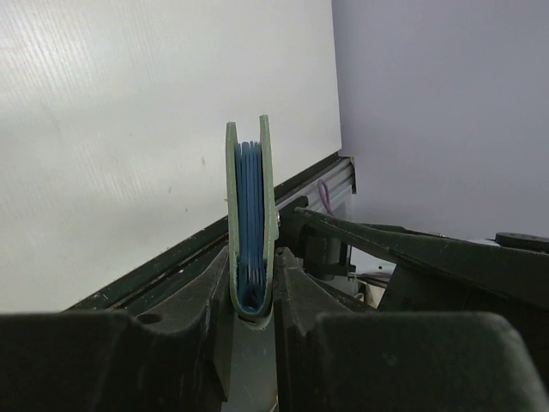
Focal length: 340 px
[INFO] the surface at (x=362, y=118) vs the card holder located at (x=250, y=215) nearer: the card holder located at (x=250, y=215)
[INFO] closer to camera (the surface at (x=147, y=27) vs the surface at (x=291, y=263)): the surface at (x=291, y=263)
[INFO] the surface at (x=312, y=245) vs the surface at (x=325, y=57) nearer camera: the surface at (x=312, y=245)
